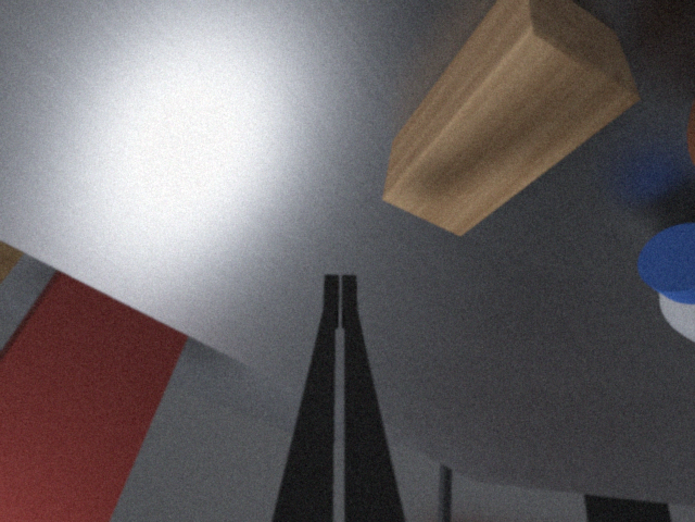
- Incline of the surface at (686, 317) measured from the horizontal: 46°
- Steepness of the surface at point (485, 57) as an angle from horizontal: 90°
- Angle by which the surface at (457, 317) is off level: 0°
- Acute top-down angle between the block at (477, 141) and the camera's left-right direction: 65°
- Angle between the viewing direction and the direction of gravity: 57°
